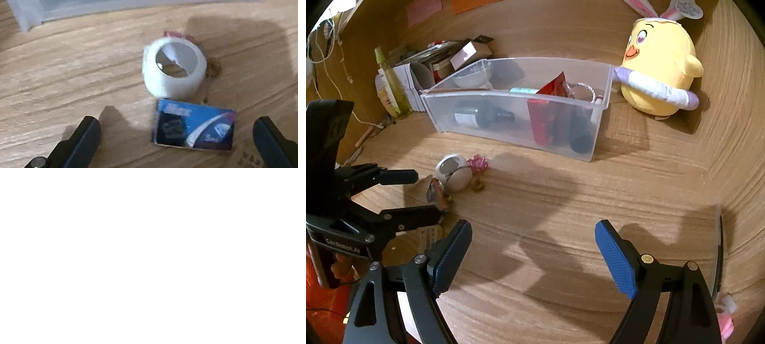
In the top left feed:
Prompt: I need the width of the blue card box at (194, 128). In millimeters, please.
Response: 26mm.

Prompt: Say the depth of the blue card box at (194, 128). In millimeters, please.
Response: 116mm.

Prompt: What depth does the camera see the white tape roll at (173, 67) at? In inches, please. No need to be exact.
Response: 6in.

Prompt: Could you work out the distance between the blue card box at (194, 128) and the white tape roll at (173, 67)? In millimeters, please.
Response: 53mm.

